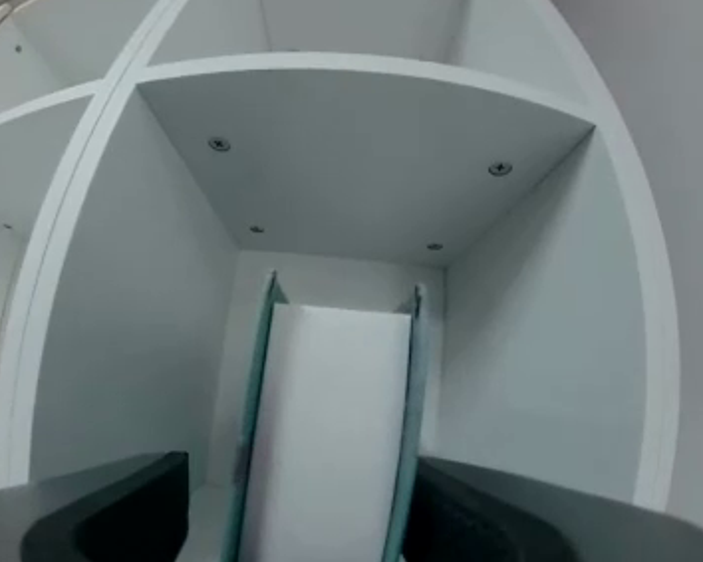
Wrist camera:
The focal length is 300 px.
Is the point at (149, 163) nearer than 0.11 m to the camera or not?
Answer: Nope
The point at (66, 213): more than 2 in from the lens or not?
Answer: Yep
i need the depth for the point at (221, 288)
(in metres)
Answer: Approximately 0.290 m.
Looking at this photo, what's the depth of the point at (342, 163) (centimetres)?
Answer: 19.6 cm from the camera.
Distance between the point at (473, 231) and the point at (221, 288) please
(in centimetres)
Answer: It's about 24.7 cm.
